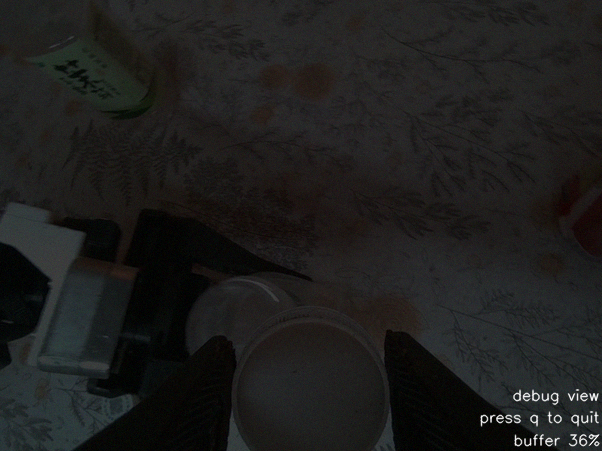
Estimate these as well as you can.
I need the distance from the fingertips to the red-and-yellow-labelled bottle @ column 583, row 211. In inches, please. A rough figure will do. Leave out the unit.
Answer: 9
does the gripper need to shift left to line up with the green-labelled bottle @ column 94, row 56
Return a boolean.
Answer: true
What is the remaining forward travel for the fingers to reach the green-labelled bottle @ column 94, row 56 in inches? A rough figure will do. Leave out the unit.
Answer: 9
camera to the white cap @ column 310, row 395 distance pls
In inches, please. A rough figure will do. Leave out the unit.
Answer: 3
